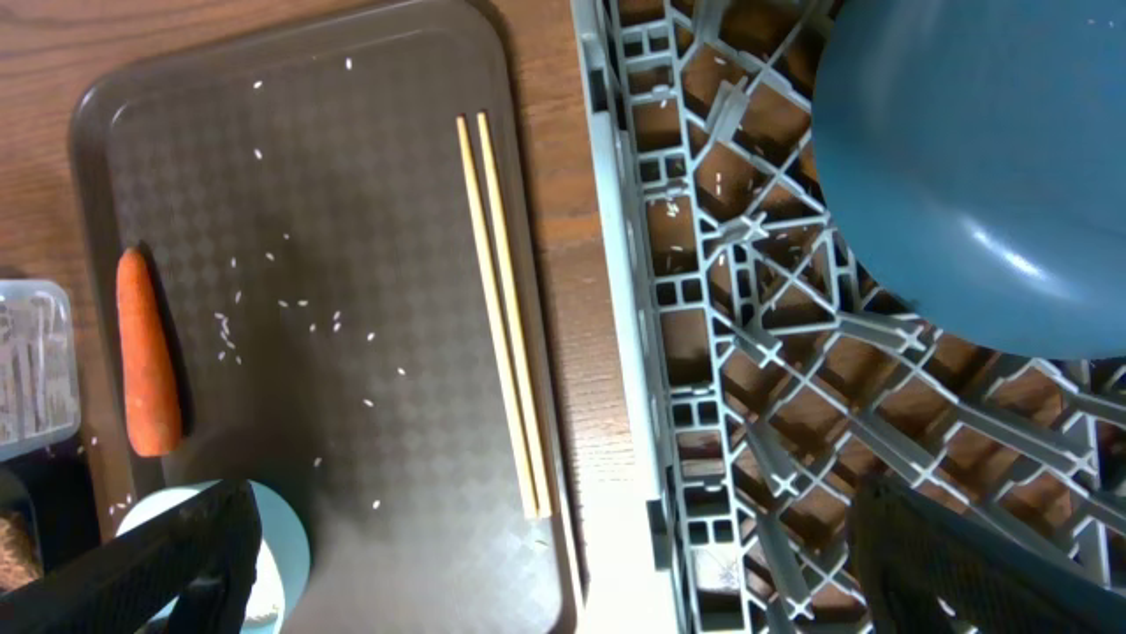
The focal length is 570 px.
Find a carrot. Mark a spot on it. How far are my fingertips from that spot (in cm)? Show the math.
Where the fingertips would meet: at (556, 524), depth ~ 9.5 cm
Carrot: at (153, 423), depth ~ 36.3 cm
Ahead = object depth - fingertip depth = 36.3 - 9.5 = 26.8 cm
Right of the fingertips ~ -25.9 cm
Down from the fingertips ~ 3.5 cm
Total distance = sqrt(ahead**2 + right**2 + down**2) = sqrt(26.8**2 + (-25.9)**2 + 3.5**2) = 37.4 cm
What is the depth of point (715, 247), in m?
0.304
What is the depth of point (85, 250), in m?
0.390
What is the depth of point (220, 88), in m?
0.360
